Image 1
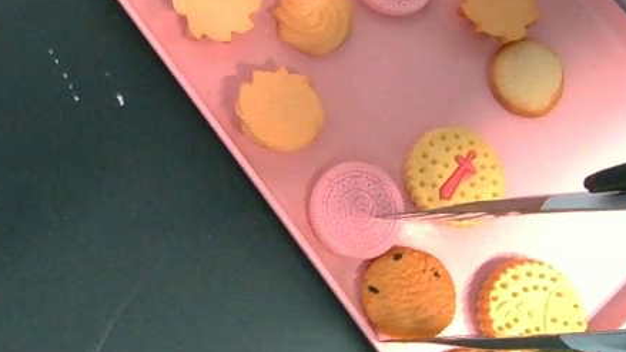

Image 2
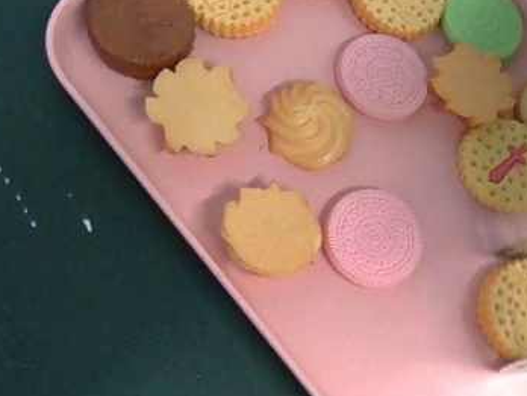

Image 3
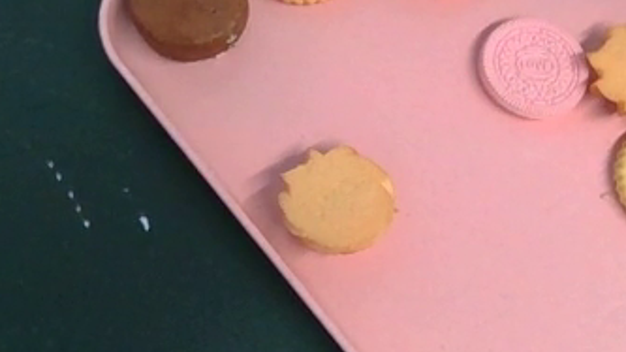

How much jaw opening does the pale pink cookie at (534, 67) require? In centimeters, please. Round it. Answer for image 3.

4 centimeters

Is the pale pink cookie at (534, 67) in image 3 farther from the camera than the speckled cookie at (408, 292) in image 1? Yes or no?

yes

